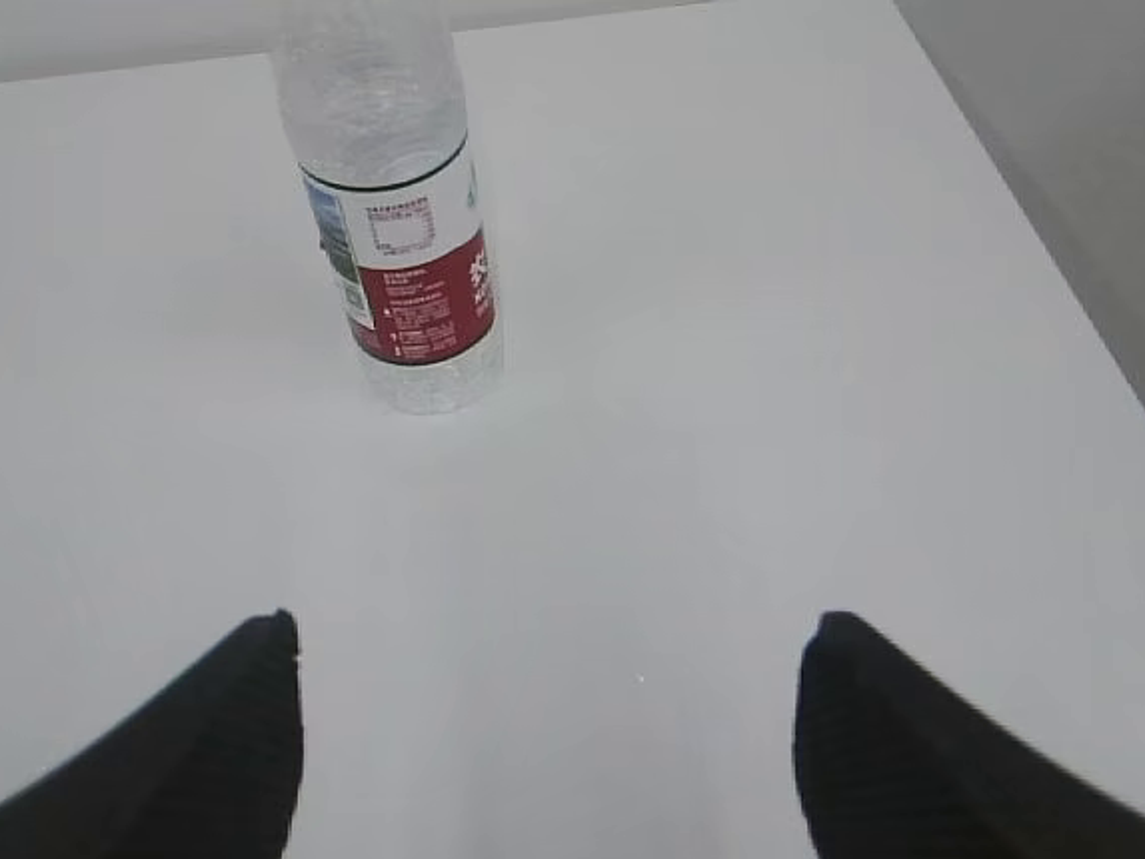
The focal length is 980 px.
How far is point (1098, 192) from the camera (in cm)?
78.2
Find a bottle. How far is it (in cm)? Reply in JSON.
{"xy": [368, 70], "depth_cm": 31.3}
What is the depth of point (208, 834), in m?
0.088
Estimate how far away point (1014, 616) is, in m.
0.360
